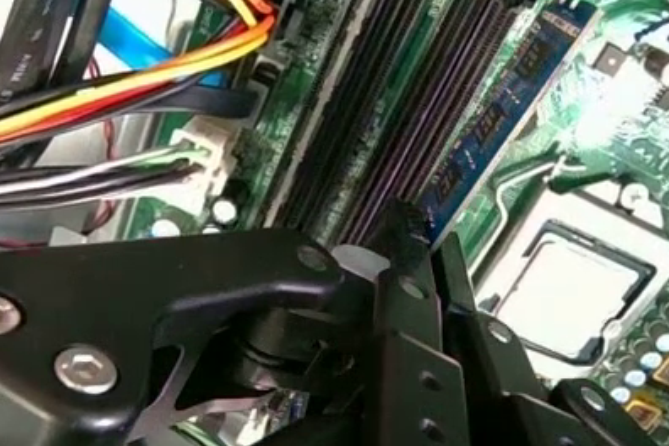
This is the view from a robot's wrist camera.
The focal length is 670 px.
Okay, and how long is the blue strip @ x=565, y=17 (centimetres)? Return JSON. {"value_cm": 5.9}
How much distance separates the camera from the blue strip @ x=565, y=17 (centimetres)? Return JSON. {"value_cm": 14.2}
